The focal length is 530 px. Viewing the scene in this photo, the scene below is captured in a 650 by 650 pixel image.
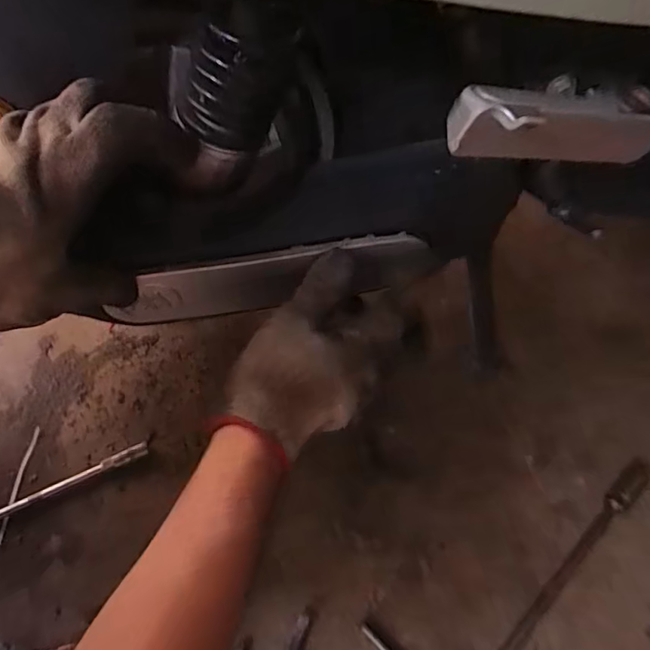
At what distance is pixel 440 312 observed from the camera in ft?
2.224

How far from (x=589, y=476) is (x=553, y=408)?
7.7 cm

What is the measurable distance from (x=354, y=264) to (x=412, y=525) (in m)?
0.317

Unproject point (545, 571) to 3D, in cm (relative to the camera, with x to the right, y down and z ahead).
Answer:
(20.2, 23.5, 52.9)

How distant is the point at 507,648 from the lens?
1.573 feet

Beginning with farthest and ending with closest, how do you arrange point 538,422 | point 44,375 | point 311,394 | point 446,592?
point 538,422 → point 44,375 → point 446,592 → point 311,394

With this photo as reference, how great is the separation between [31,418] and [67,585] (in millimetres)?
180

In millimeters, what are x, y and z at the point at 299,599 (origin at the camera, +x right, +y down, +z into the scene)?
(-25, 248, 466)

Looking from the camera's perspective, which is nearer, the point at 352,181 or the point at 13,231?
the point at 13,231

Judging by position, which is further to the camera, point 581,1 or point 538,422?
point 538,422

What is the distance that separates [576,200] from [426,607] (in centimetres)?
36.4

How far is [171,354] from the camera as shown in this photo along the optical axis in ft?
1.916

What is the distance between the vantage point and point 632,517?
571mm

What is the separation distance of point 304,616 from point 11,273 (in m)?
0.388

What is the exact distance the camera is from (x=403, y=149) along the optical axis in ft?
1.113

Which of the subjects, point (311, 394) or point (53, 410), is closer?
point (311, 394)

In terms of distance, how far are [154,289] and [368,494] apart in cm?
33.7

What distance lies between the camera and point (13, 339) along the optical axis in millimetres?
571

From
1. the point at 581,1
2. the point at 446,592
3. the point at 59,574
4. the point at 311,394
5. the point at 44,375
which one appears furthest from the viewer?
the point at 44,375

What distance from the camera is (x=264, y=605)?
1.512 feet

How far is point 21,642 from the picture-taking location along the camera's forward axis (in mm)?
408

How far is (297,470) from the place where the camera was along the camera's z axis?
1.755 feet

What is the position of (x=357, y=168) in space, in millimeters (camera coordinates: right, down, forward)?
(16, -93, 331)
